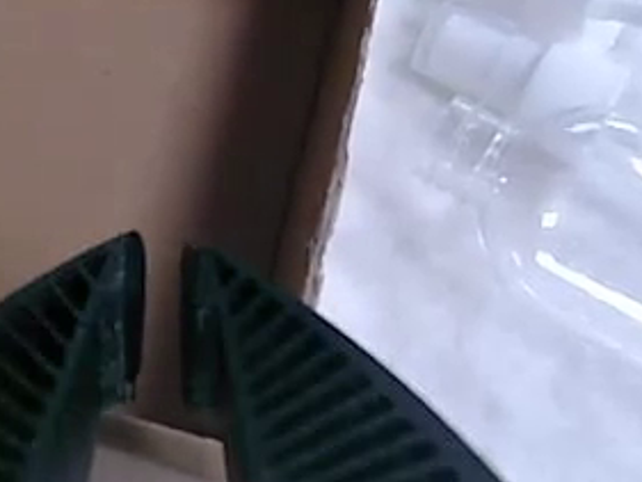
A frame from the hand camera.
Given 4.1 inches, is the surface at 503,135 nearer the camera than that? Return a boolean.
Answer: False
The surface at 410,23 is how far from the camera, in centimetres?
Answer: Maybe 24.3 centimetres.
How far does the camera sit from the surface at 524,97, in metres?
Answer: The depth is 0.218 metres.
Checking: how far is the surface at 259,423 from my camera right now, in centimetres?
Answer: It's roughly 10.5 centimetres from the lens.
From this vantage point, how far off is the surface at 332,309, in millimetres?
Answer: That's 206 millimetres.
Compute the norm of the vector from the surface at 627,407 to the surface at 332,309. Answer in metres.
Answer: Roughly 0.058 metres in a straight line.
